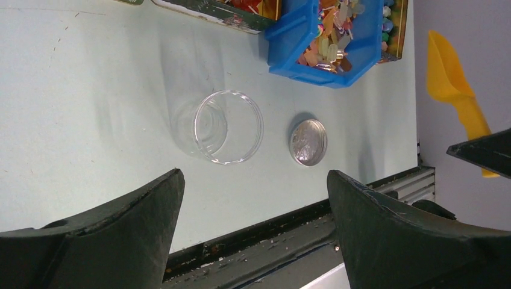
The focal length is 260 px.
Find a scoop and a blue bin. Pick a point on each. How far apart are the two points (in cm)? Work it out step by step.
Scoop: pixel (449, 90), depth: about 36.5 cm
Blue bin: pixel (290, 35), depth: about 36.8 cm
Offset in the image plane: about 24.0 cm
Depth offset = 36.8 - 36.5 = 0.3 cm
Straight-line distance = sqrt(offset in the image plane^2 + depth offset^2) = sqrt(24.0^2 + 0.3^2) = 24.0 cm
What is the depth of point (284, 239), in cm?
46.0
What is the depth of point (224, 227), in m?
0.397
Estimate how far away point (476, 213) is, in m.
0.692
